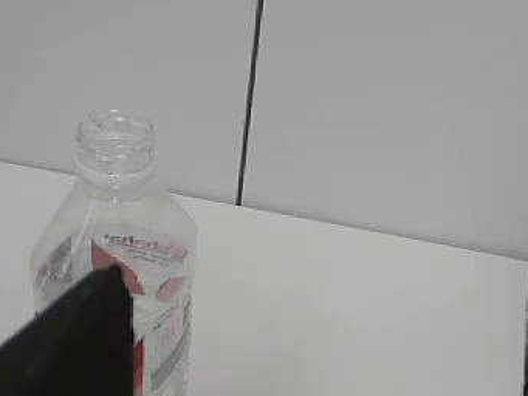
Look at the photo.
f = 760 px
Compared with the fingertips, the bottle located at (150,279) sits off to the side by 6.9 centimeters to the left.
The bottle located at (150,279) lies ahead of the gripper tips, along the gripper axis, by 16.2 centimeters.
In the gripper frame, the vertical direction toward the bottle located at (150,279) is down.
